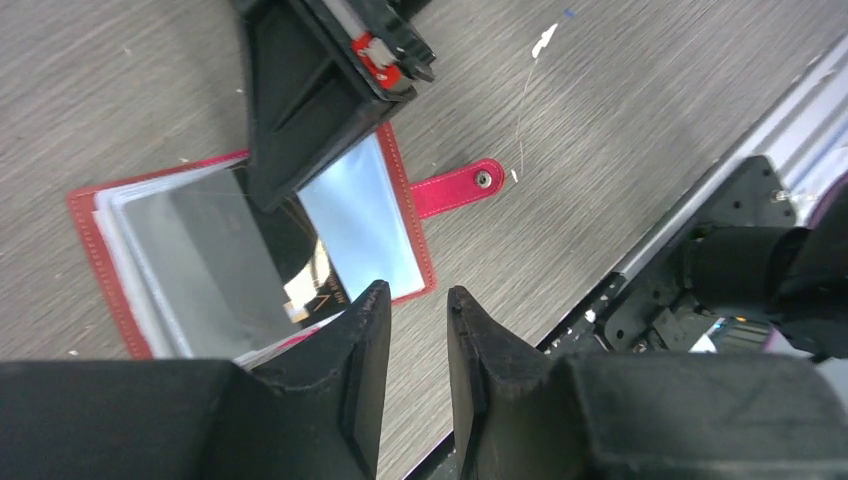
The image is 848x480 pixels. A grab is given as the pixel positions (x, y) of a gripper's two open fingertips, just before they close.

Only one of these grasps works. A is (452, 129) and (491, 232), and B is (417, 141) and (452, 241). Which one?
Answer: A

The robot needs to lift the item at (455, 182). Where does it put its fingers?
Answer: [[460, 146], [483, 215]]

